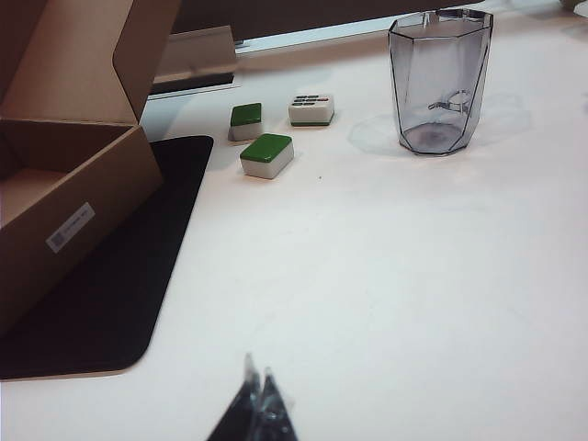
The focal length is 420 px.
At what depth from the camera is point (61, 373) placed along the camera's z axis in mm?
242

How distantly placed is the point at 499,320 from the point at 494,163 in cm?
16.3

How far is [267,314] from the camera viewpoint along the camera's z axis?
25.7cm

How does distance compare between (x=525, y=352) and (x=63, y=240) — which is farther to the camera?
(x=63, y=240)

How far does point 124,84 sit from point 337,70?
0.326 metres

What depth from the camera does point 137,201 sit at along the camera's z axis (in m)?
0.362

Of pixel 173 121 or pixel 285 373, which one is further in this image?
pixel 173 121

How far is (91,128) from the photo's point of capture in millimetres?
380

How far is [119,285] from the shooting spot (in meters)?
0.292

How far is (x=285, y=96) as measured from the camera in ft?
1.727

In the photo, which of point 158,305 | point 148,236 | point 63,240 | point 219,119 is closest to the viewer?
point 158,305

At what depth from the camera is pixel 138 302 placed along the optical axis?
276 mm

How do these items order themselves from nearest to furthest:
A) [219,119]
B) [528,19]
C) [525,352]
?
[525,352] → [219,119] → [528,19]

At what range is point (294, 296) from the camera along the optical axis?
10.43 inches

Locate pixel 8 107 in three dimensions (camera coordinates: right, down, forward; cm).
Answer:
(-29.9, -11.4, 43.0)

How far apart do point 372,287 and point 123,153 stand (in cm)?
22.4

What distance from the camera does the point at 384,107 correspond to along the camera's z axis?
0.465 metres

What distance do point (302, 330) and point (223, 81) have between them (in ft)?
1.510

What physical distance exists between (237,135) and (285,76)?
18.3cm

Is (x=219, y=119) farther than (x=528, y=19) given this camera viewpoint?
No

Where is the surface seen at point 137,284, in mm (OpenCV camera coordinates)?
(-112, 45, 290)

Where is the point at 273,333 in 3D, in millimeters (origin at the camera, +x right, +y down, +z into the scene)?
(-15, 67, 245)

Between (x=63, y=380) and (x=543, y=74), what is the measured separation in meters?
0.535
